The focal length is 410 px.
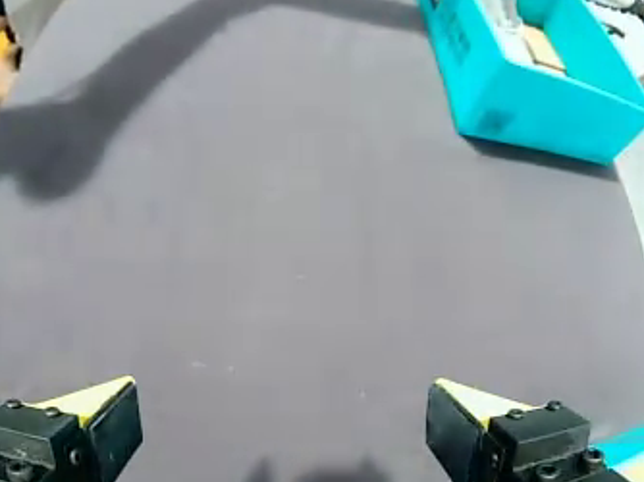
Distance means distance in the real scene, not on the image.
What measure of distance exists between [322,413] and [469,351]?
163 mm

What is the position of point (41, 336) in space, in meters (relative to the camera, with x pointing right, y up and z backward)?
(-0.273, -0.095, -0.322)

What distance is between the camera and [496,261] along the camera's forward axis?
44.0 centimetres

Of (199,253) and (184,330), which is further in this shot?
(199,253)

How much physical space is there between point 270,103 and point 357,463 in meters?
0.414

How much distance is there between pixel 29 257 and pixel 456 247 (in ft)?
1.532

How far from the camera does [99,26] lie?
0.508 metres

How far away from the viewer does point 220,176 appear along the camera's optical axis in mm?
426

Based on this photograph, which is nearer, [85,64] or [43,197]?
[43,197]

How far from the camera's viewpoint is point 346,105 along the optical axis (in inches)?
19.60

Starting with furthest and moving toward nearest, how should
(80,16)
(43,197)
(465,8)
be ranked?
(80,16) → (465,8) → (43,197)

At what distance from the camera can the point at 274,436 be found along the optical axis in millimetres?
330

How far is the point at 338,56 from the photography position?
53.7cm

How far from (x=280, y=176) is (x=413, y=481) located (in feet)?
1.126

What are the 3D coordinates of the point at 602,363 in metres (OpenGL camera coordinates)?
(0.359, -0.153, -0.409)

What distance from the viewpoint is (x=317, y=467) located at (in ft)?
1.061

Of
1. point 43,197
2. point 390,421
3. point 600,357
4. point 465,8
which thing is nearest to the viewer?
point 390,421

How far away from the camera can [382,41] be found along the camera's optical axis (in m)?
0.571

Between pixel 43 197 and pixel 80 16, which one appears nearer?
pixel 43 197

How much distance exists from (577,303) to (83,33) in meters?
0.804

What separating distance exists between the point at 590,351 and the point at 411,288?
26.1 cm

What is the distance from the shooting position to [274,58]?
516mm

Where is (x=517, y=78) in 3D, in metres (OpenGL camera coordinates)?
(0.230, 0.186, -0.404)
